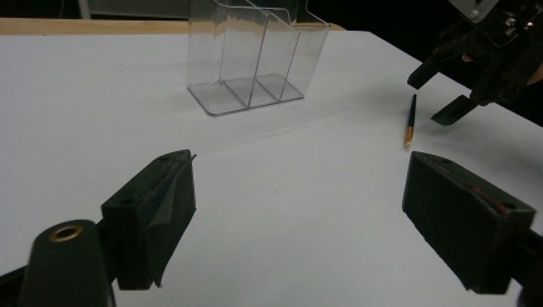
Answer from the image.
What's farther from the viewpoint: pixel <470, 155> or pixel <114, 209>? pixel <470, 155>
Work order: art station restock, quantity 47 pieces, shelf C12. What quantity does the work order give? 47 pieces
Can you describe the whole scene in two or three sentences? Two dark gripper fingers frame a white tabletop from the lower left and right. A clear plastic container with compartments stands toward the back, and a thin brush with a dark handle lies on the right. A second black gripper reaches in from the upper right.
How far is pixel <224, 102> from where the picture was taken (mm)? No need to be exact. 262mm
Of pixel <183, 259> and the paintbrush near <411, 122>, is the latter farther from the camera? yes
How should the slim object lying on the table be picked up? Grip it gently around the middle of its handle.
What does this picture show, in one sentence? A robot gripper's view of a white table holding a clear divided container and a slim brush, with another gripper nearby.
